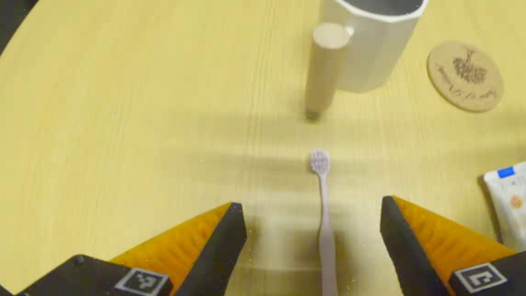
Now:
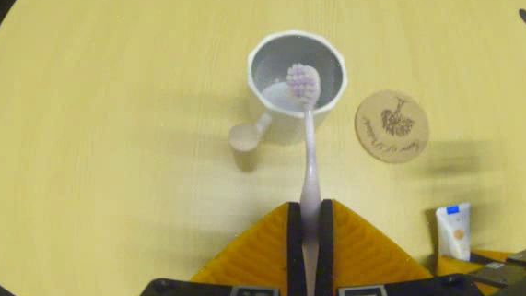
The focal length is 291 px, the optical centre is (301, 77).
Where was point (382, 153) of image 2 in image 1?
[461, 100]
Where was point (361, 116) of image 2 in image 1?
[433, 63]
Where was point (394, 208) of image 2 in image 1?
[481, 159]
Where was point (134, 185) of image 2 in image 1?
[170, 143]
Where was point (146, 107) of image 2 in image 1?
[192, 58]
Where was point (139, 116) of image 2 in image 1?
[183, 67]
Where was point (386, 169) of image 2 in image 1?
[469, 118]
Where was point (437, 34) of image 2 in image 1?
out of view
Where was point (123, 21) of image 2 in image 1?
out of view
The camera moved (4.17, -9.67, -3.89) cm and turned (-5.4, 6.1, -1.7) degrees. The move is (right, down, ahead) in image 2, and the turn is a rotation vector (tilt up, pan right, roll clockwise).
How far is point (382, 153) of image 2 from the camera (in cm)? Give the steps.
In image 1: (461, 100)
Lens distortion: too large to triangulate
Depth ≈ 33.0 cm
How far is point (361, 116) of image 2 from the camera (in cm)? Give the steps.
In image 1: (433, 63)
Lens distortion: too large to triangulate
Depth ≈ 35.2 cm
